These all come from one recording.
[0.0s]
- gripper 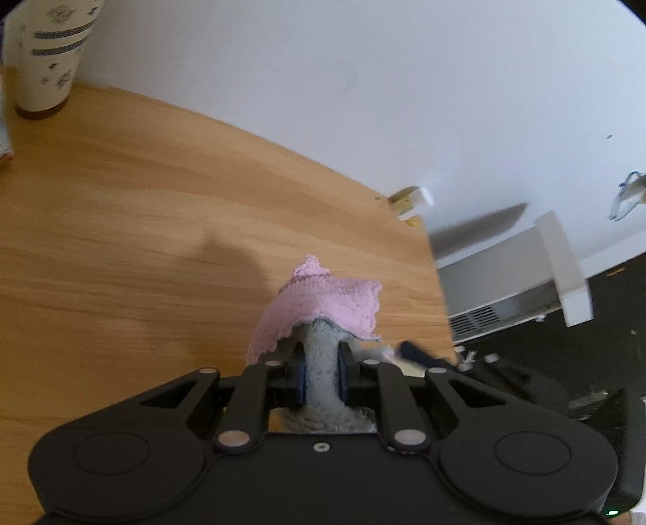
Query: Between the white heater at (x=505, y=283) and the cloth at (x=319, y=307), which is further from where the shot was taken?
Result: white heater
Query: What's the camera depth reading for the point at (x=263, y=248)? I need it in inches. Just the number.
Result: 12.1
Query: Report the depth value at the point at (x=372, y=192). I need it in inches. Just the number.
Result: 20.1
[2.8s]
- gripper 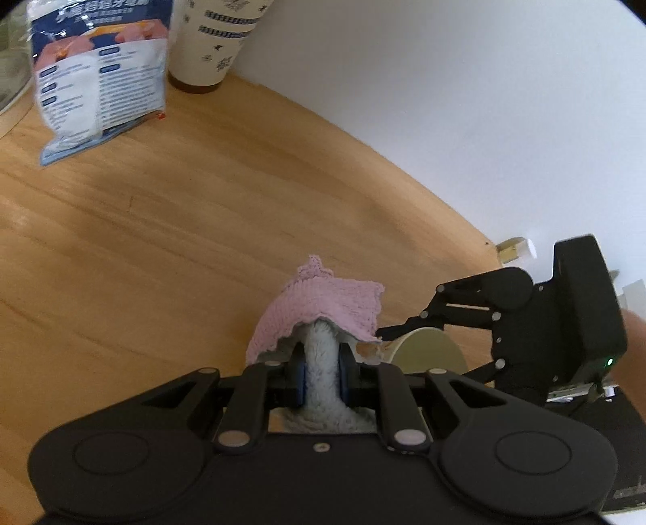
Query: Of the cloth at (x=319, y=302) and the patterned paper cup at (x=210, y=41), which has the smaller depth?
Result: cloth
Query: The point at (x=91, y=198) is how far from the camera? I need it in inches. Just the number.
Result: 7.0
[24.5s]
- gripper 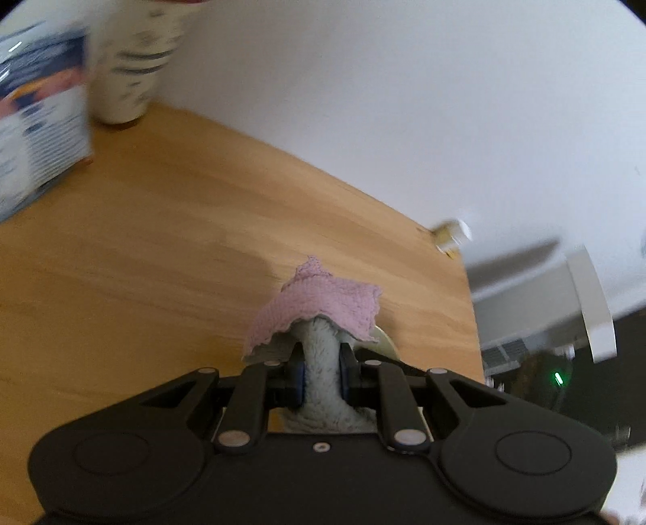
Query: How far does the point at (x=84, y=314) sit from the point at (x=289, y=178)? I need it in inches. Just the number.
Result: 11.3
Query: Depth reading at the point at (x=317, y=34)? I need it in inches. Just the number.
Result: 9.4
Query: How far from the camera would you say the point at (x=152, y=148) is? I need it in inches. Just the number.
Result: 10.4
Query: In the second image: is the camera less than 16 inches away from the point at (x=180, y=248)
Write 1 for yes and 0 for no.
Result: 1
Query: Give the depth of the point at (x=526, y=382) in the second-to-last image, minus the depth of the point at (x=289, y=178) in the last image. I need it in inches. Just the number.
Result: -8.8
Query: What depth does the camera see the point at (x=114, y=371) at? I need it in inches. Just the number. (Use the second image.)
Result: 6.2
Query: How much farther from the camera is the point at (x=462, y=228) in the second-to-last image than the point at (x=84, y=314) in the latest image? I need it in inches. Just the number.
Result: 10.8
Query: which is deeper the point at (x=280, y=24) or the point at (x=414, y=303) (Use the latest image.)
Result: point at (x=414, y=303)
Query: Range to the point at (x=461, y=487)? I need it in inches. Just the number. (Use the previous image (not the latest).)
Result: 1.6
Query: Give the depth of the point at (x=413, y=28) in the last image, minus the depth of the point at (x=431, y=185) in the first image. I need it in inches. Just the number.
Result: -11.7
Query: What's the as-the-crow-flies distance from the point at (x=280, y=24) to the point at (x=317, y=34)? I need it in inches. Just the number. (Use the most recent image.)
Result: 1.5
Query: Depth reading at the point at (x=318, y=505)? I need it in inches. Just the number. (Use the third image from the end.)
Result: 1.6
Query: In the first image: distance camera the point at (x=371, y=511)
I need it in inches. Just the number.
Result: 1.5
